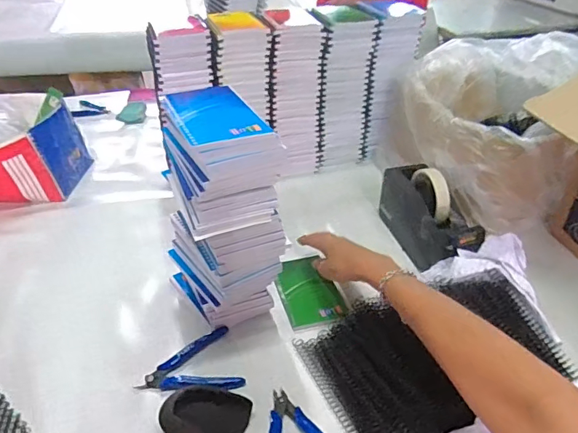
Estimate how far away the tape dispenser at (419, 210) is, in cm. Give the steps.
Opposite edges: (384, 171), (456, 255)
Actual size ~ 16.8 cm
Apparent size = sqrt((456 - 384)**2 + (255 - 171)**2) = 111 px
Focal length ~ 470 px
Depth = focal length * actual size / apparent size = 470 * 16.8 / 111 = 71.1 cm
